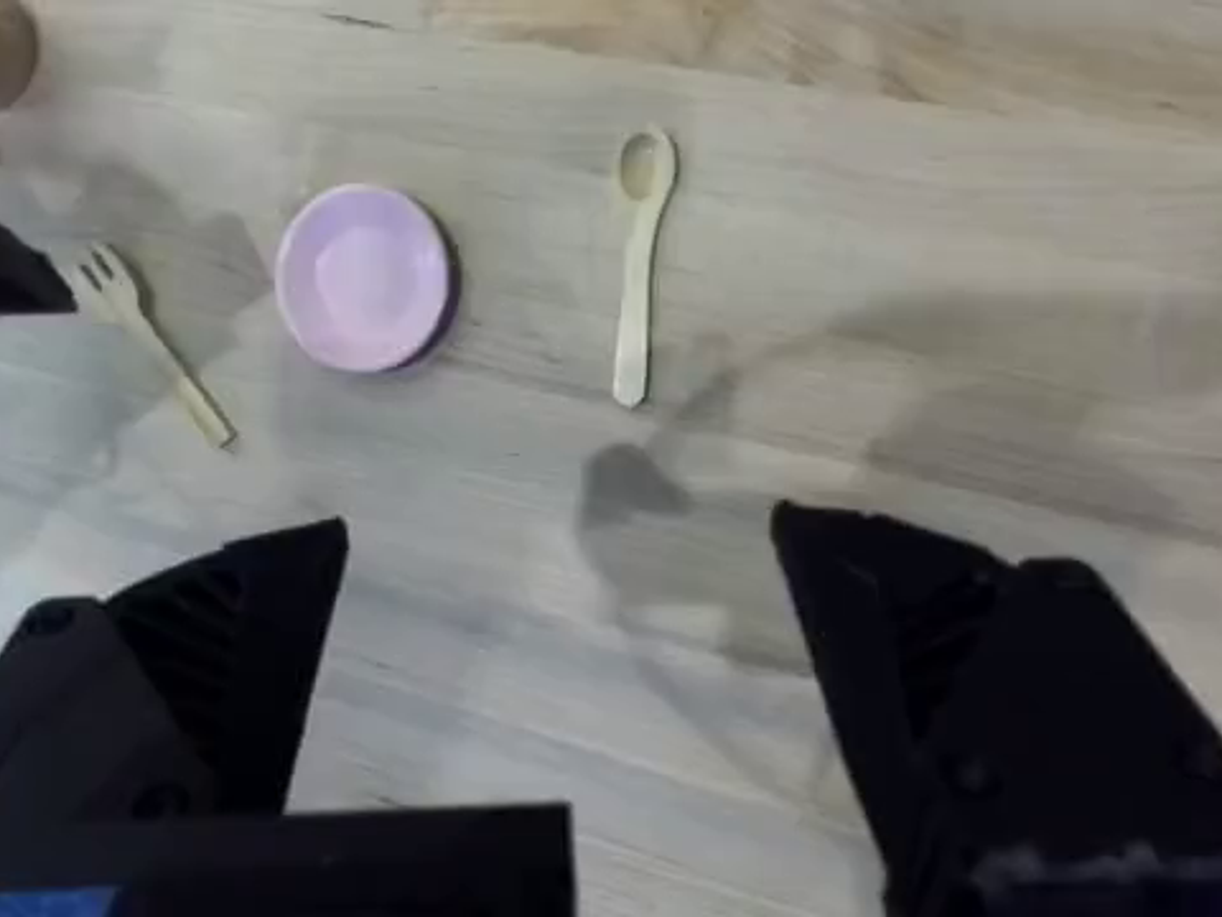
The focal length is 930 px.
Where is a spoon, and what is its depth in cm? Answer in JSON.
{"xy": [650, 166], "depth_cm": 37.0}
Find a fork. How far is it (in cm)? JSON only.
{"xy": [100, 281], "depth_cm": 44.0}
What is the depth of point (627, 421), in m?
0.383
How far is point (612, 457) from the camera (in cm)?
38.6
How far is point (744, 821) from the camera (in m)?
0.386
